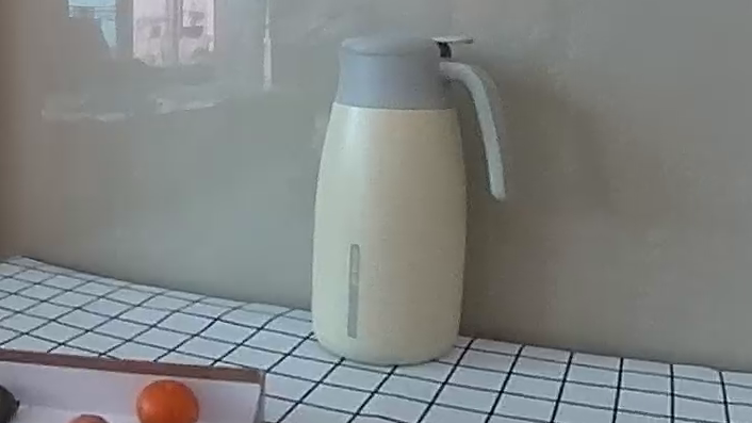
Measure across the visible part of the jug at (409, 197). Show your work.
Real size ≈ 27.2 cm
Edge pixels: (399, 363), (420, 38)
Size in pixels = √((420 - 399)² + (363 - 38)²) = 326 px
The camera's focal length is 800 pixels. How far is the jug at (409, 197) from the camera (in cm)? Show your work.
Depth = focal length × real size / size in pixels = 800 × 27.2 / 326 = 66.7 cm
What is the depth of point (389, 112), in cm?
63.0
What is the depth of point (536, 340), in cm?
72.4
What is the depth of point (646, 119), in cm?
63.9
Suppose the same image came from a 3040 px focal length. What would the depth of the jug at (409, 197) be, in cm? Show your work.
Depth = focal length × real size / size in pixels = 3040 × 27.2 / 326 = 253.6 cm
